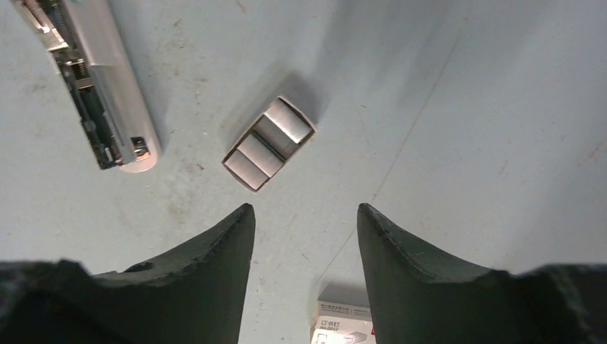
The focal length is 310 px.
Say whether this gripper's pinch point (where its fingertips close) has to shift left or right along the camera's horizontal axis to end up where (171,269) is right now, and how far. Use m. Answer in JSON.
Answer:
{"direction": "left", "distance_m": 0.031}

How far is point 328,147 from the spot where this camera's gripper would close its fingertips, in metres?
0.058

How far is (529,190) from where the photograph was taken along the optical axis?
0.666 feet

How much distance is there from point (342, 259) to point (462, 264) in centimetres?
15.4

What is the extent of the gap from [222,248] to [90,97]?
0.127m

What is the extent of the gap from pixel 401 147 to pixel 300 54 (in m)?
0.083

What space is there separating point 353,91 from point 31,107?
0.651ft

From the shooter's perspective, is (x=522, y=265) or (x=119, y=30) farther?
(x=522, y=265)

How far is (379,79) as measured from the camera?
181mm

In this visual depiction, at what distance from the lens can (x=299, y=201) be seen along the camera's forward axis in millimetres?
207

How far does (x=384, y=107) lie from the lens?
186mm

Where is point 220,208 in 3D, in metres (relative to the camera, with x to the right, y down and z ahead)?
(-0.059, 0.025, 0.210)

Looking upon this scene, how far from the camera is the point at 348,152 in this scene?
0.642 ft

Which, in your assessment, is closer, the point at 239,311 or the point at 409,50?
the point at 239,311

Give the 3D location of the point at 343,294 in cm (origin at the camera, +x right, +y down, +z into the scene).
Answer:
(2.8, 9.2, 23.3)

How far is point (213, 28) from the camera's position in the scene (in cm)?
17.2

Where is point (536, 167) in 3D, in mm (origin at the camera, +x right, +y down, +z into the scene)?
(149, -3, 198)

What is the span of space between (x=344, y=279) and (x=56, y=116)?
0.722ft

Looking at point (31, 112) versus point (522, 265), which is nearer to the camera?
point (31, 112)

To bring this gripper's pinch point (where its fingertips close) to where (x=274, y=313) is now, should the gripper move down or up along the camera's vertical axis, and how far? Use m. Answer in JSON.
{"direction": "down", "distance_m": 0.092}

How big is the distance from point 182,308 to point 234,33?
0.153m

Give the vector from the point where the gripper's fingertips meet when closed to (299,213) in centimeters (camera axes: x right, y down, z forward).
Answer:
(-0.4, 1.0, 6.1)

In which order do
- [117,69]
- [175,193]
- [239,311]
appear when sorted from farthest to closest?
[175,193], [117,69], [239,311]

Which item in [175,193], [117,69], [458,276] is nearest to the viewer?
[458,276]

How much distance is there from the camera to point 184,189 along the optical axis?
0.206 metres

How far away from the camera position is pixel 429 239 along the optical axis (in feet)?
0.711

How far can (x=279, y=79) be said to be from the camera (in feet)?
0.594
